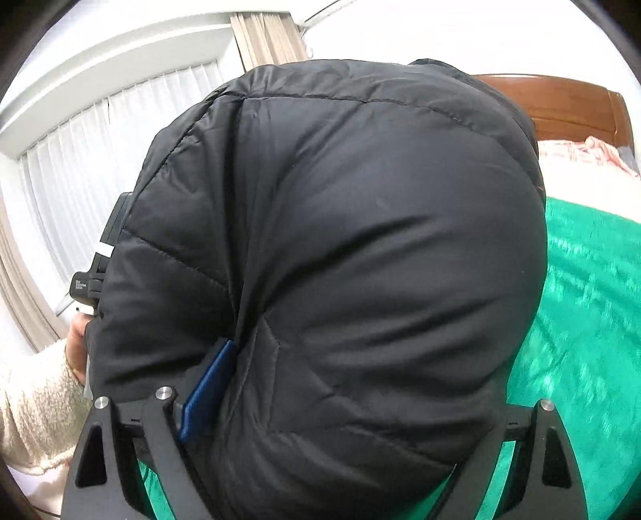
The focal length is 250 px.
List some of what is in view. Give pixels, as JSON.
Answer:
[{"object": "green bed cover", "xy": [593, 312]}]

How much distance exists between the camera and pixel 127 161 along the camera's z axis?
999mm

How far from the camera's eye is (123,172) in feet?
3.247
